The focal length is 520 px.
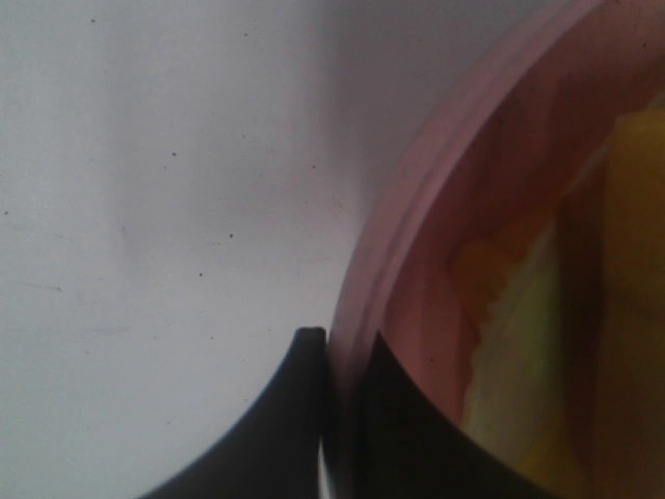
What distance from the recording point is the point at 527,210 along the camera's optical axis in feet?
0.397

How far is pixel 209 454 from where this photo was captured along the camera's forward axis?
0.070 metres

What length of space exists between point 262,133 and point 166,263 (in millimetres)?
56

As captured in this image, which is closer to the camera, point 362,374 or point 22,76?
point 362,374

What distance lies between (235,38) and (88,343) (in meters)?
0.115

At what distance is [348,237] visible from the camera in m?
0.193

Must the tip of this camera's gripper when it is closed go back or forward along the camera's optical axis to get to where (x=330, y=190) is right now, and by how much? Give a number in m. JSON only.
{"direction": "forward", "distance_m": 0.065}

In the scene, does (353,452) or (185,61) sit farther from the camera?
(185,61)

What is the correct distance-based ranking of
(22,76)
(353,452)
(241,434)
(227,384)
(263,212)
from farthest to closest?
1. (227,384)
2. (263,212)
3. (22,76)
4. (353,452)
5. (241,434)

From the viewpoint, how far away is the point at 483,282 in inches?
4.62

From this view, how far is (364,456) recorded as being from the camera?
84mm

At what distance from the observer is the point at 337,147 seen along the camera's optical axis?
0.180 meters

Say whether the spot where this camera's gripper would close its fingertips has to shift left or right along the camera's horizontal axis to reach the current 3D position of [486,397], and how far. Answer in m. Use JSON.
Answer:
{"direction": "right", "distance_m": 0.036}

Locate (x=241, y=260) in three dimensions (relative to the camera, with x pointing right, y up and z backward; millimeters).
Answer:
(-33, -11, -186)

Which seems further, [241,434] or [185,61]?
[185,61]

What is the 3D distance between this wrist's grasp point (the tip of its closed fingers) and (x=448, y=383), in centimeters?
3.0

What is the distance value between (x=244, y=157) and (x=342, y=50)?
0.047 meters

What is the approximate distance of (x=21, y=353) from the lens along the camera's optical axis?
0.584 feet

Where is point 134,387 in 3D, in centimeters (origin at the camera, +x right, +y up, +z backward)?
(-7.3, -5.8, -19.3)

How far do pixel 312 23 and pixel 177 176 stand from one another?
2.56 inches

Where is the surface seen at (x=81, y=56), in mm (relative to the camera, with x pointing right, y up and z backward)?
(-72, 50, -151)

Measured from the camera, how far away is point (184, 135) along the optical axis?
0.544 ft

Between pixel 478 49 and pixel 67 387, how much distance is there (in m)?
0.187

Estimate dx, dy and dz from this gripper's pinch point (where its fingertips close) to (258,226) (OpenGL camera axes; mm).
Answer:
(-26, 33, -62)

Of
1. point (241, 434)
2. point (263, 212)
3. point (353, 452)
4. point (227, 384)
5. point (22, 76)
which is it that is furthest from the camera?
point (227, 384)

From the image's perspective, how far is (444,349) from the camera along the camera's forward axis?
127 mm
